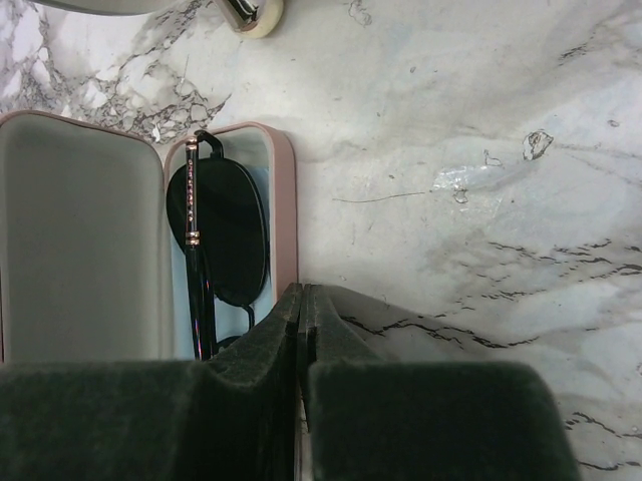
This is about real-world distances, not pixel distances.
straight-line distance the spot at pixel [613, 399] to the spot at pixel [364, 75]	12.4 centimeters.
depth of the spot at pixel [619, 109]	10.0 centimeters.
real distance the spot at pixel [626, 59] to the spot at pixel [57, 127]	18.0 centimeters.
